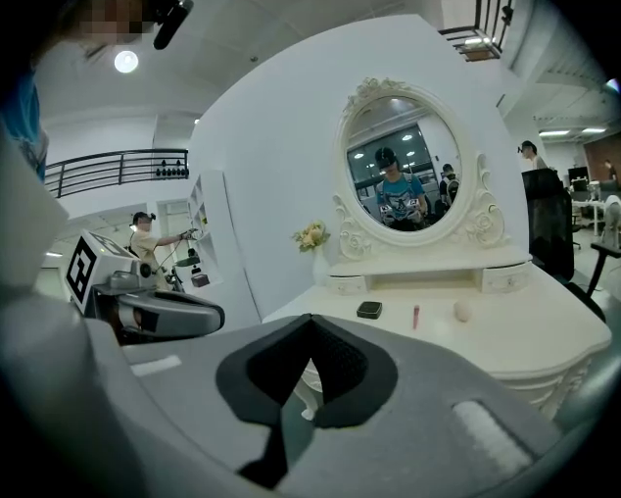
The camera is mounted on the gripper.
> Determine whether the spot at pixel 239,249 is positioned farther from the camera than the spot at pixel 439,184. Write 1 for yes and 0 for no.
1
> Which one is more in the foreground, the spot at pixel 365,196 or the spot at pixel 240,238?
the spot at pixel 365,196
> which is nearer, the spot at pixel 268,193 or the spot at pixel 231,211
the spot at pixel 268,193
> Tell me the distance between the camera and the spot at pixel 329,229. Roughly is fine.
~73 centimeters
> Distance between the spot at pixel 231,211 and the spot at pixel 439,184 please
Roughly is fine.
~160 centimeters
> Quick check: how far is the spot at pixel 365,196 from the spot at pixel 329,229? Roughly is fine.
~24 centimeters
